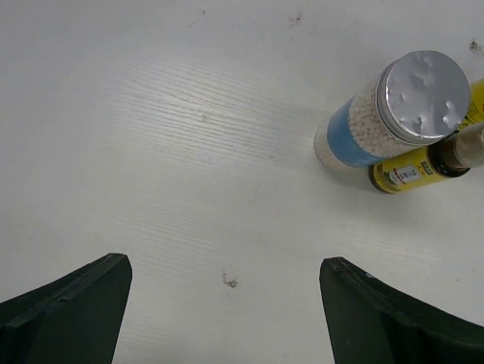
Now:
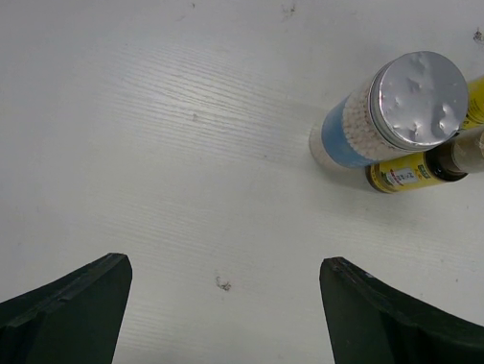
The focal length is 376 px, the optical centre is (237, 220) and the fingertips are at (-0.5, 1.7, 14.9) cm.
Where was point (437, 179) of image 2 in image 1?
[440, 175]
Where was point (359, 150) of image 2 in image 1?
[365, 147]
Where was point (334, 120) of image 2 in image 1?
[339, 119]
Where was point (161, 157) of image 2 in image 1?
[170, 157]
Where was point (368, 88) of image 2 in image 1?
[374, 86]
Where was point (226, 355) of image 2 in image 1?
[232, 353]
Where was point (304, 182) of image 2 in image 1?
[309, 183]
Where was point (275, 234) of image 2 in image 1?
[280, 233]
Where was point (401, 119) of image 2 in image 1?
[407, 113]
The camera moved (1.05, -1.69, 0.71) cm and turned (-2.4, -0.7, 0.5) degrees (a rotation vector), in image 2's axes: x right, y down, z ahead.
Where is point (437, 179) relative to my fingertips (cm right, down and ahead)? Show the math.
Same point in image 1: (440, 175)
Lens distortion: small
Corrected for the turn = (440, 175) rotated by (2.4, 0.7, -0.5) degrees = (447, 157)
Shift in y = 157 - 179 = -22 px
Pixels from centre = 157 - 220 = -63 px
Depth = (focal length * move down - pixels from centre * move ahead) / shift = (376 * (-1.69) - (-63) * 0.71) / (-22) = (-635.44 - (-44.73)) / (-22) = -590.71 / (-22) = 26.9 cm
Right of the camera ≈ 14.5 cm
Down from the camera ≈ -3.0 cm
From the fingertips = (right, down, depth) - fingertips = (14.5, -3.0, 26.9) - (-0.5, 1.7, 14.9) = (15.0, -4.7, 12.0) cm
Between the fingers? no
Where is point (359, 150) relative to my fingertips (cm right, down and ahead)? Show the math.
Same point in image 1: (365, 147)
Lens distortion: small
Corrected for the turn = (365, 147) rotated by (2.4, 0.7, -0.5) degrees = (371, 129)
Shift in y = 129 - 150 = -21 px
Pixels from centre = 129 - 220 = -91 px
Depth = (focal length * move down - pixels from centre * move ahead) / shift = (376 * (-1.69) - (-91) * 0.71) / (-21) = (-635.44 - (-64.61)) / (-21) = -570.83 / (-21) = 27.2 cm
Right of the camera = (x - centre x) * depth / focal length = (359 - 237) * 27.2 / 376 = 8.8 cm
Down from the camera = (y - centre y) * depth / focal length = (150 - 220) * 27.2 / 376 = -5.1 cm
From the fingertips = (right, down, depth) - fingertips = (8.8, -5.1, 27.2) - (-0.5, 1.7, 14.9) = (9.3, -6.8, 12.3) cm
Between the fingers? no
